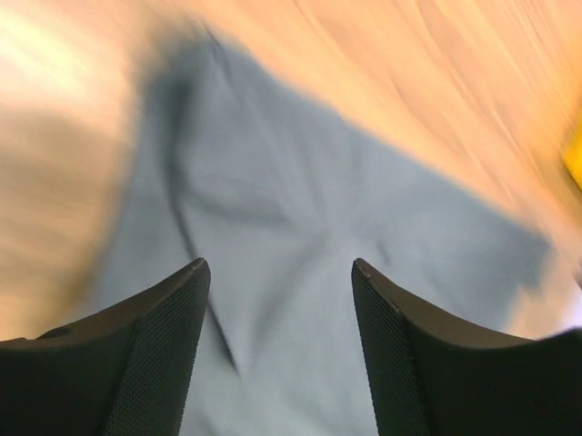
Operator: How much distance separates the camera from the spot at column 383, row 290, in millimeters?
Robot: 106
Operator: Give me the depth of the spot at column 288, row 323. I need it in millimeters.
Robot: 290
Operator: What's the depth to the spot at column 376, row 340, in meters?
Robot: 0.108
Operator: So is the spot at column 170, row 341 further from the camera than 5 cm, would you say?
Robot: Yes.
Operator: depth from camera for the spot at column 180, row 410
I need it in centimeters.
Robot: 11.3
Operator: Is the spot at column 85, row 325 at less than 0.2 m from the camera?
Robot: Yes.
